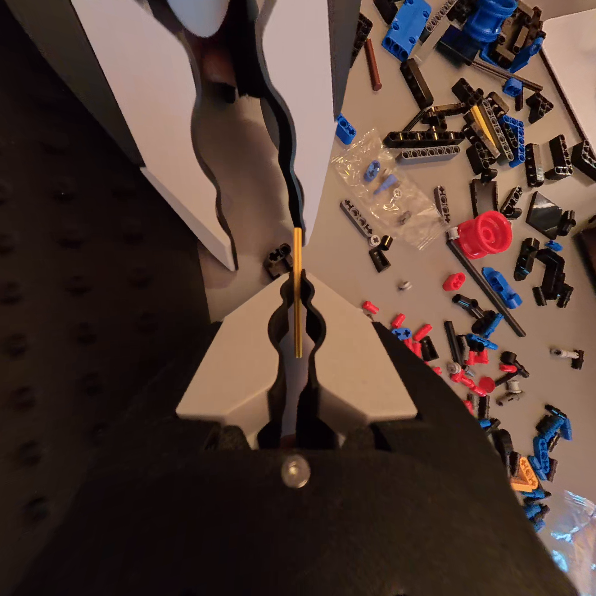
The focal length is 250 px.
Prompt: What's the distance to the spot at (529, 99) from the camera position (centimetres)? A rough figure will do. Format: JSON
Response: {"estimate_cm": 23}

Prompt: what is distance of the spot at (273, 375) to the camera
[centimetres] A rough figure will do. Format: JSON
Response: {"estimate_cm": 7}

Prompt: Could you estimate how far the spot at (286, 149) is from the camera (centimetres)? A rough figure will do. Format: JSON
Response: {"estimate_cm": 11}

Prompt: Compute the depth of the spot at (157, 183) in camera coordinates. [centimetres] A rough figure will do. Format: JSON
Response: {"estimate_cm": 10}

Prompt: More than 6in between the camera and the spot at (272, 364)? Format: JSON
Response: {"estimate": false}

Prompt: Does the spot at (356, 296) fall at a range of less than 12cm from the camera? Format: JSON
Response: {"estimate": false}

